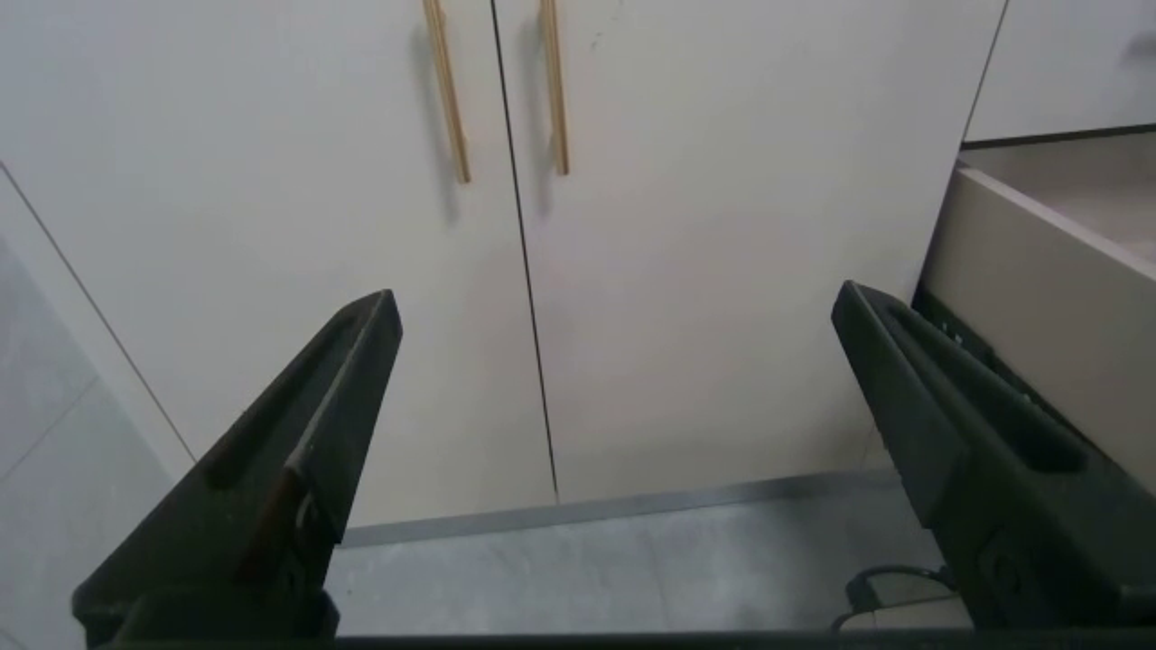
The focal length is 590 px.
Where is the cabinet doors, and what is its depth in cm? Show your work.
Position in the image: (723, 233)
Edge pixels: (528, 250), (923, 250)
Apparent span = 923 − 528 = 395 px
True span ≈ 41.0 cm
Depth = focal length × true span ÷ apparent span = 590 × 41.0 ÷ 395 = 61.2 cm
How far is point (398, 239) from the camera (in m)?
0.55
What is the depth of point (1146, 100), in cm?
54.3
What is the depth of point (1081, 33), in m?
0.50
